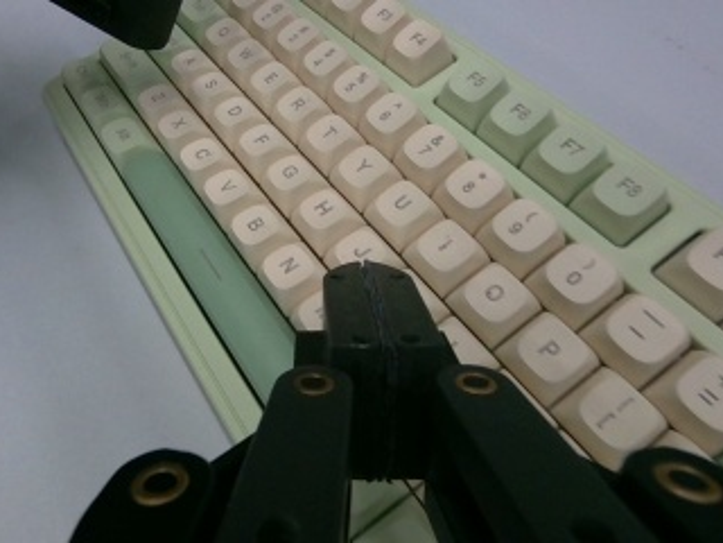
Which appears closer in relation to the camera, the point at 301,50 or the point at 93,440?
the point at 93,440

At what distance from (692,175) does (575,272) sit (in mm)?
89

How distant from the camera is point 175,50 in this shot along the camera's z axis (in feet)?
0.64

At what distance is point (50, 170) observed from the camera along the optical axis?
20.9 centimetres

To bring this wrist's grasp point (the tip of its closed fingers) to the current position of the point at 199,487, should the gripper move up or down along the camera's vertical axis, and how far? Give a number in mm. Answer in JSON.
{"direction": "down", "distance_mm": 17}

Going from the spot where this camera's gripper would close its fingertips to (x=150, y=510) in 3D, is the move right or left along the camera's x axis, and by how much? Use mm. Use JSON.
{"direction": "left", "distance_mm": 21}

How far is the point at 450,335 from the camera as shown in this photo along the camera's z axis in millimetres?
129

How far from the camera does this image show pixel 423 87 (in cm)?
17.5

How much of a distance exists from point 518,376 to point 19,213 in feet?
0.67

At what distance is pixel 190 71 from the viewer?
187mm

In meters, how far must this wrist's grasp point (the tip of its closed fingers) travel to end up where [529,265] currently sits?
0.05

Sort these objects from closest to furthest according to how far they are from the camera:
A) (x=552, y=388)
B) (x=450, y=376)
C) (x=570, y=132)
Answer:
(x=450, y=376) < (x=552, y=388) < (x=570, y=132)

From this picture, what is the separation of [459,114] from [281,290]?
3.25 inches

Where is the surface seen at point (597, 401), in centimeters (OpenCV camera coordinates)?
(5.4, 3.0, 11.7)

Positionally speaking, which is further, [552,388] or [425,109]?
[425,109]

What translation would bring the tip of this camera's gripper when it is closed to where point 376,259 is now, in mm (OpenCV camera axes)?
(5, -10, 28)

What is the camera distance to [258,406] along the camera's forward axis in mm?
128

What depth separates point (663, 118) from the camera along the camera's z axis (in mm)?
197

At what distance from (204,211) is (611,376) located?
12.5 centimetres

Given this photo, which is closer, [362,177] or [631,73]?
[362,177]

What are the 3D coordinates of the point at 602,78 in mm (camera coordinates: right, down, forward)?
(98, -79, 210)

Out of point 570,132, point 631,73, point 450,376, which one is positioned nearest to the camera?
point 450,376

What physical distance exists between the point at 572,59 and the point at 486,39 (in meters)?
0.04

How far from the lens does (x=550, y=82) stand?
21.1 cm

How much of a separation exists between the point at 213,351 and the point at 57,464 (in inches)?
2.61

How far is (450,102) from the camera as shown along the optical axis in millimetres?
164

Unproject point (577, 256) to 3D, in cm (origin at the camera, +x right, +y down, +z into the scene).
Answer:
(5.5, -0.4, 13.1)
